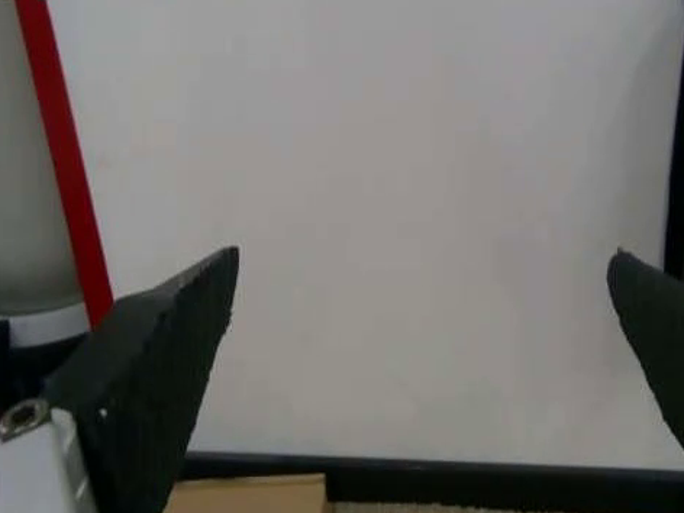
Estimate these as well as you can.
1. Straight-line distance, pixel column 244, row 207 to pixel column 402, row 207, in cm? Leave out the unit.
17.0
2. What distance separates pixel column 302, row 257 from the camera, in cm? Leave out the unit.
51.6
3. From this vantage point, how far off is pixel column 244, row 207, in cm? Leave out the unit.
51.4
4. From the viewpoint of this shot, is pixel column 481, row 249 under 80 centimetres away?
Yes
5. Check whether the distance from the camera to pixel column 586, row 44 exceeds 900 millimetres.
No
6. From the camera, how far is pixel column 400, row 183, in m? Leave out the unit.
0.472
